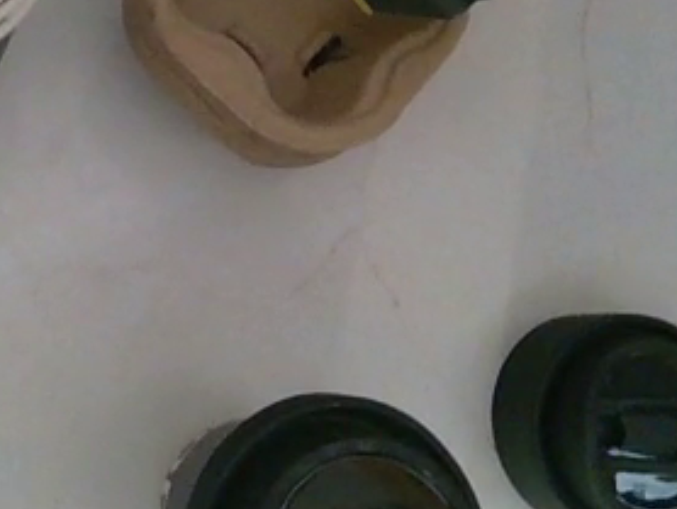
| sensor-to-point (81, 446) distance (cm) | 35.6 |
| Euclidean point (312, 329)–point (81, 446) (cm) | 10.2 |
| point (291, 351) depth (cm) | 39.0 |
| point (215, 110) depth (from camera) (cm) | 31.8 |
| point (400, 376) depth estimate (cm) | 40.6 |
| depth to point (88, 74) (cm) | 37.2 |
